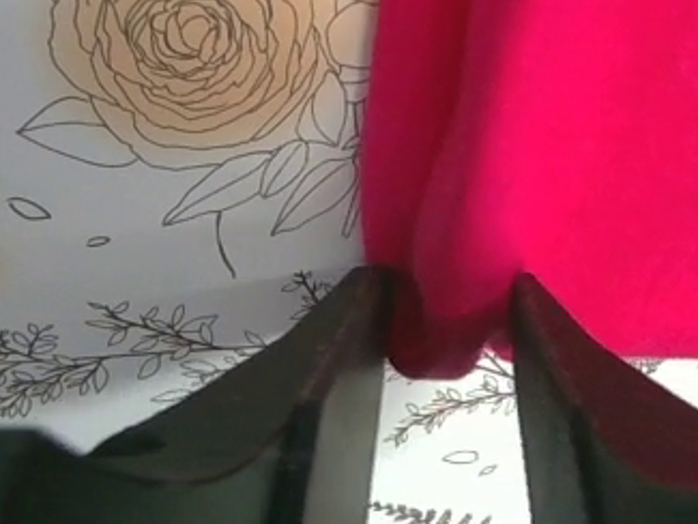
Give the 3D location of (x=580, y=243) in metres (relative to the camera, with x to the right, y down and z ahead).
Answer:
(0.042, -0.003, 0.150)

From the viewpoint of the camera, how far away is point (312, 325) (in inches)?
4.51

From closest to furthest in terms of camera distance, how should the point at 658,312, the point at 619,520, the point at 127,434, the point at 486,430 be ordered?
the point at 619,520 < the point at 127,434 < the point at 658,312 < the point at 486,430

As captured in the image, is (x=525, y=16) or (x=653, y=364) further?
(x=653, y=364)

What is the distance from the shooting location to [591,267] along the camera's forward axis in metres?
0.153

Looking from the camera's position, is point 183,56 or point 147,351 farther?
point 147,351

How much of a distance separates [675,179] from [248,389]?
94 millimetres

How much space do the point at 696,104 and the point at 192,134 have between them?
0.284ft

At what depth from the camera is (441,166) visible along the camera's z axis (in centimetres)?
13.5

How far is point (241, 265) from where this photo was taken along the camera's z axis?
5.63 inches

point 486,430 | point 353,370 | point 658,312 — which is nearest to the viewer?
point 353,370

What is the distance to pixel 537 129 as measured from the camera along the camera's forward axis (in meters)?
0.132

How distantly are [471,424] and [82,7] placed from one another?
0.371ft

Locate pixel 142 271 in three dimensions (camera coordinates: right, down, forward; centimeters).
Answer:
(-3.2, 0.1, 13.8)

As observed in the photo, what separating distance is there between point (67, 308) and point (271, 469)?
0.081 metres

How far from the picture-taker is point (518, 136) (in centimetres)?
13.1

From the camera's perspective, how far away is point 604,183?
0.476ft

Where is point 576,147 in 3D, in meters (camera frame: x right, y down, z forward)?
(0.039, -0.019, 0.139)

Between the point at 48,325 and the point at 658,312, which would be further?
the point at 658,312

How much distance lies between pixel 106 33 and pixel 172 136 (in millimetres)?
18

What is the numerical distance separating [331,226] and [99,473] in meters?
0.104

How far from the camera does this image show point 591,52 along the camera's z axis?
5.13 inches

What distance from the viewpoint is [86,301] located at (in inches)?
5.46
